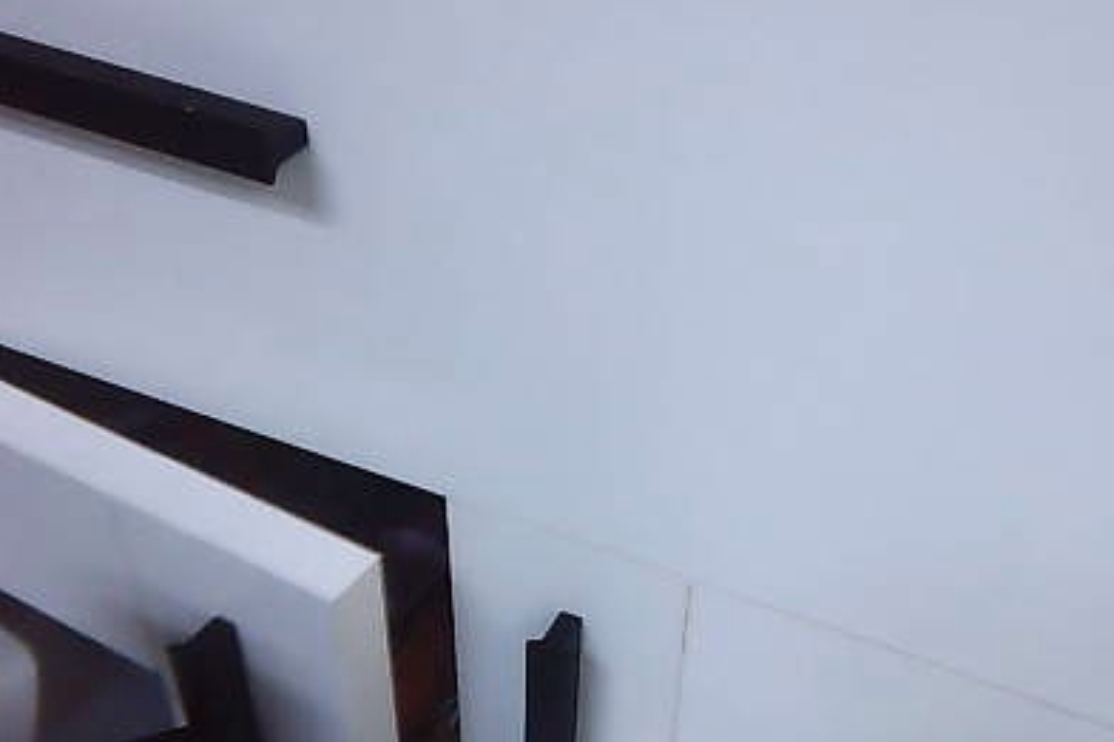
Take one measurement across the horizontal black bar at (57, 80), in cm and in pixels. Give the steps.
Actual size ≈ 1.5 cm
Opposite edges: (47, 116), (66, 51)
Apparent size = √((66 - 47)² + (116 - 51)²) = 68 px
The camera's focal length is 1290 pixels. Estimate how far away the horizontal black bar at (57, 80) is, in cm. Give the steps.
Depth = focal length × actual size / apparent size = 1290 × 1.5 / 68 = 28.5 cm
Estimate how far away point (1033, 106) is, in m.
0.22
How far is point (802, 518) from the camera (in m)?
0.29
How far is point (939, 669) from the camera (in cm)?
30.4
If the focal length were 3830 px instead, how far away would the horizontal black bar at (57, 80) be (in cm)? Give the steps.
Depth = focal length × actual size / apparent size = 3830 × 1.5 / 68 = 84.5 cm
